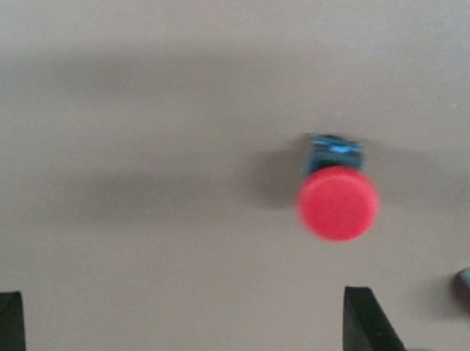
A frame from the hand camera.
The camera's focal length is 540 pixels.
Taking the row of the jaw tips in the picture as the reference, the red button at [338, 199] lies above it.
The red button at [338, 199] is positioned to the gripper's right.
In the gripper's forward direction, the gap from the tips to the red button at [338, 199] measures 101 mm.
